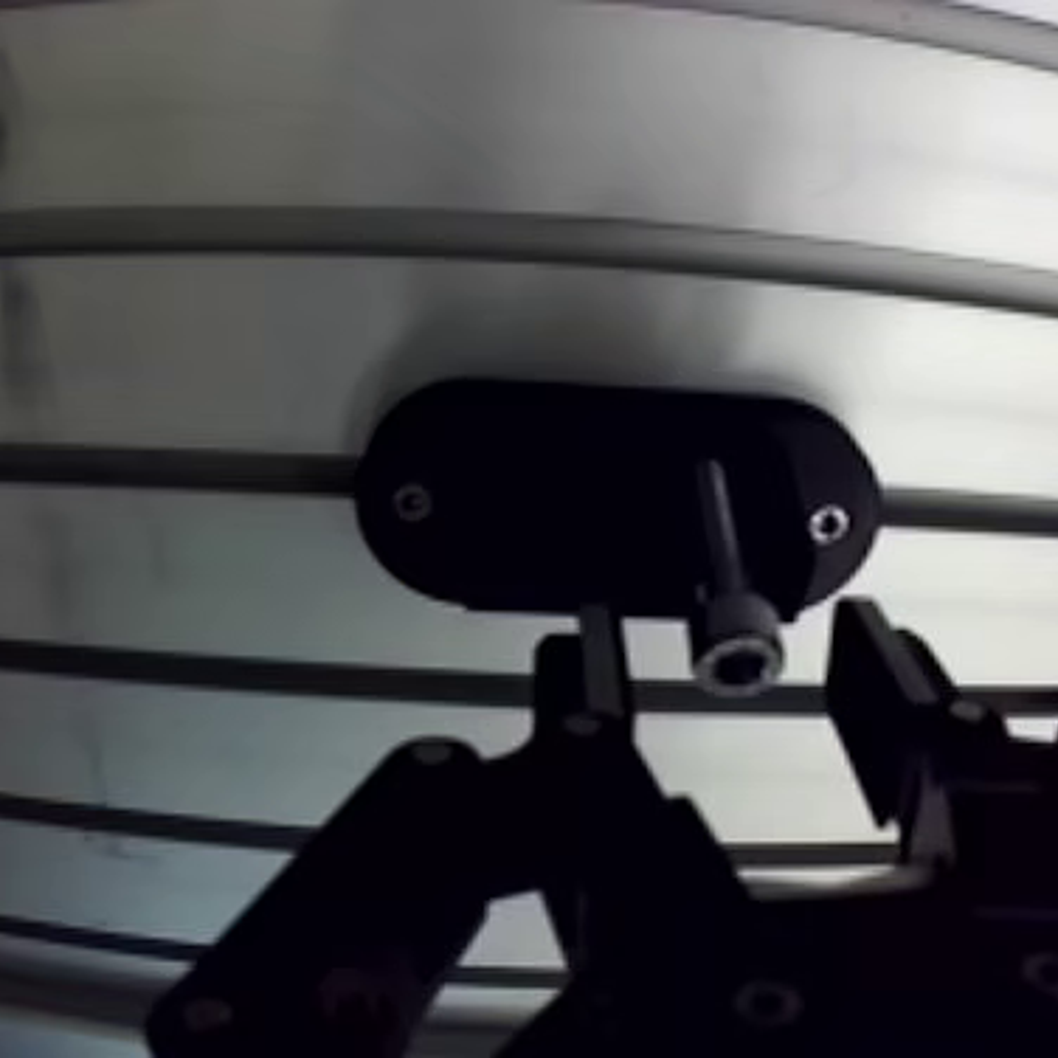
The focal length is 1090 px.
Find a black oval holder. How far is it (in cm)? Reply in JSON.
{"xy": [536, 502], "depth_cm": 20.5}
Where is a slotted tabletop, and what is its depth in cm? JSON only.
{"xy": [198, 339], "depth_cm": 20.2}
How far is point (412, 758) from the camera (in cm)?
12.9
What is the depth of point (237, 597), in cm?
22.8
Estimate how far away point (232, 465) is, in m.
0.220
